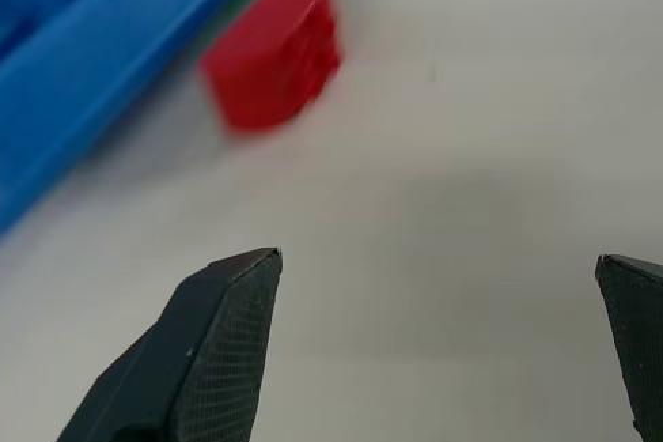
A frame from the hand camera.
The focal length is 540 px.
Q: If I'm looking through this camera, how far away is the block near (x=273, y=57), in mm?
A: Somewhere near 174 millimeters.
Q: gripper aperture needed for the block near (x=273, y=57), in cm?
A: Around 3.6 centimeters across.
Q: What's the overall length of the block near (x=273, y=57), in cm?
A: Roughly 5.7 centimeters at its longest.
